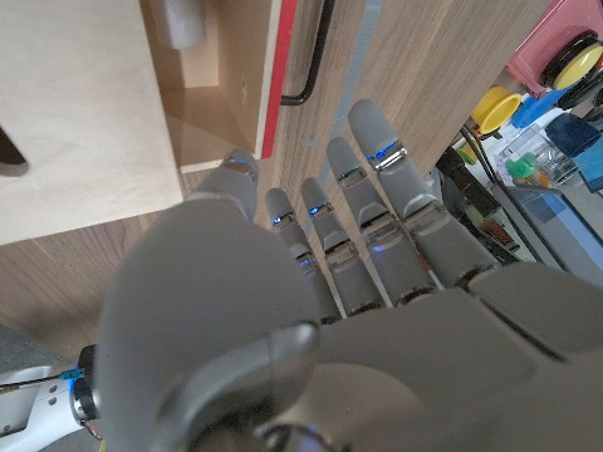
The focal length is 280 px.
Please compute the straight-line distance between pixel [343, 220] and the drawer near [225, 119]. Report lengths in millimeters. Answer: 372 mm
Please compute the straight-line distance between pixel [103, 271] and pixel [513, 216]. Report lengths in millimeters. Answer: 790 mm
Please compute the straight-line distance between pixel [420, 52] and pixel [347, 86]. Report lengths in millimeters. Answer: 94 mm
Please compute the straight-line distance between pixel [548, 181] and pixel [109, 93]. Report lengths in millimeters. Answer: 1333 mm
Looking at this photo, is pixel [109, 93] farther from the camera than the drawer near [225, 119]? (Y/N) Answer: N
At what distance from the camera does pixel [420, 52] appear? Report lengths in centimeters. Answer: 33.4 cm
